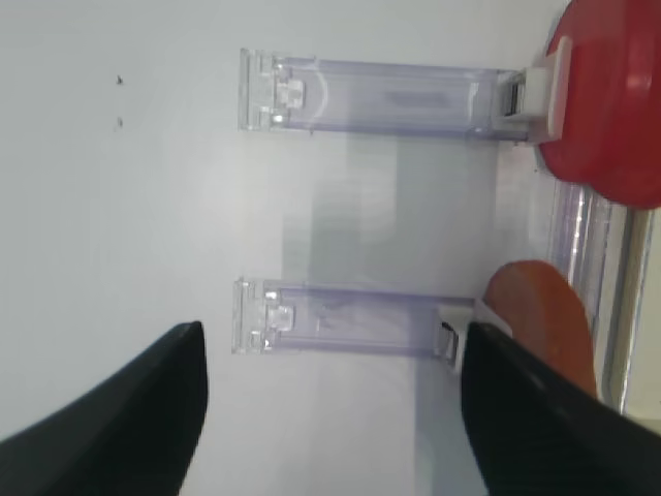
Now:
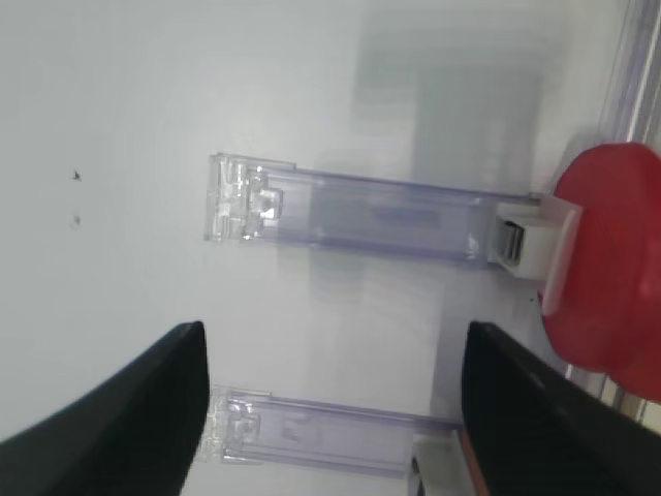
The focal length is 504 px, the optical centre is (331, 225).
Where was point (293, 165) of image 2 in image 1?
[314, 56]
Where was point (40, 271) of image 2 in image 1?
[85, 174]
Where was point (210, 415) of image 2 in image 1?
[247, 307]
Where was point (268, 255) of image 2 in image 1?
[294, 145]
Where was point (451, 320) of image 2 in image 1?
[465, 194]
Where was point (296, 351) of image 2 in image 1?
[325, 236]
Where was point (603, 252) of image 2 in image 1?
[595, 61]
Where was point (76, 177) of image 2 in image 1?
[119, 82]
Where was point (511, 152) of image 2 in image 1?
[505, 32]
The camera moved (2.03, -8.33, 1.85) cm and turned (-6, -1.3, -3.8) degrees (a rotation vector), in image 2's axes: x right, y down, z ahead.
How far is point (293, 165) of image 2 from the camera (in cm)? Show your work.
Same point in image 1: (314, 56)
Lens distortion: small
With the camera's turn undone = (314, 56) rotated by (6, 1.3, 3.8) degrees = (338, -5)
Disparity in y = -5 - 165 = -170 px
Pixels from centre = -5 - 225 = -230 px
Depth = (focal length · move down - pixels from centre · move ahead) / disparity = (504 · (-8.33) - (-230) · 1.85) / (-170) = (-4198.32 - (-425.5)) / (-170) = -3772.82 / (-170) = 22.2 cm
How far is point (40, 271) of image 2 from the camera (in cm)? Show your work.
Same point in image 1: (85, 174)
Lens distortion: small
With the camera's turn undone = (85, 174) rotated by (6, 1.3, 3.8) degrees = (100, 105)
Disparity in y = 105 - 271 = -166 px
Pixels from centre = 105 - 225 = -120 px
Depth = (focal length · move down - pixels from centre · move ahead) / disparity = (504 · (-8.33) - (-120) · 1.85) / (-166) = (-4198.32 - (-222)) / (-166) = -3976.32 / (-166) = 24.0 cm
